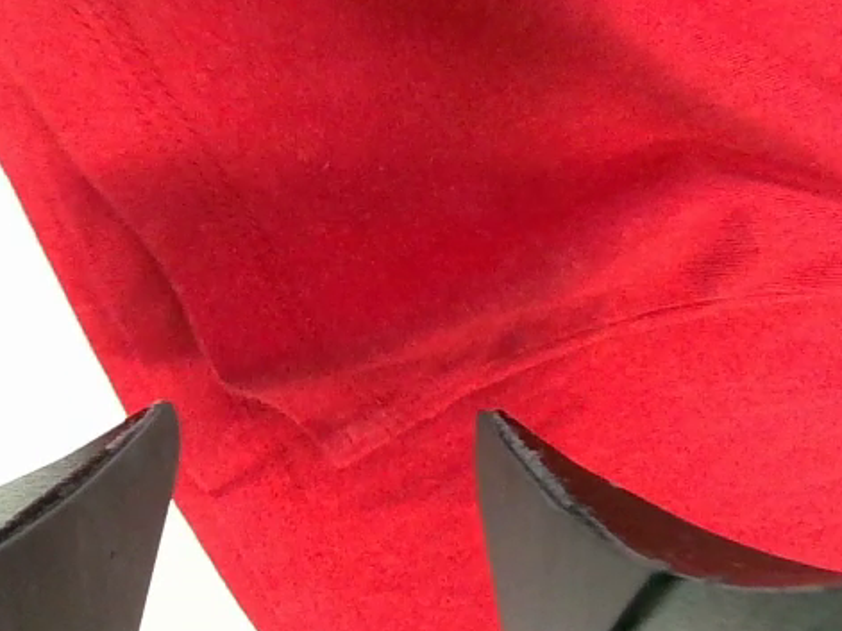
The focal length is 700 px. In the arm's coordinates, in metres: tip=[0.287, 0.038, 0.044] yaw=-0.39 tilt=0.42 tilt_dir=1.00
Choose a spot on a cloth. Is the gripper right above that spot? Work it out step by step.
Cloth: at (372, 172)
Going straight down, the gripper lands at: (320, 364)
Gap right in the picture ≈ 0.012 m
Gap up in the picture ≈ 0.045 m
Picture right, in the arm's axes = (cos(yaw), sin(yaw)) = (cos(-0.39), sin(-0.39)) = (0.925, -0.380)
Picture up, in the arm's axes = (-sin(yaw), cos(yaw)) = (0.380, 0.925)
Move = gap right × picture right + gap up × picture up = 0.012 × (0.925, -0.380) + 0.045 × (0.380, 0.925) = (0.028, 0.037) m
New position = tip + move = (0.287, 0.038) + (0.028, 0.037) = (0.315, 0.075) m
Distance to move = √(0.028² + 0.037²) = 0.046 m
Lined up (within 0.02 m)? 0.046 ≥ 0.02, so no
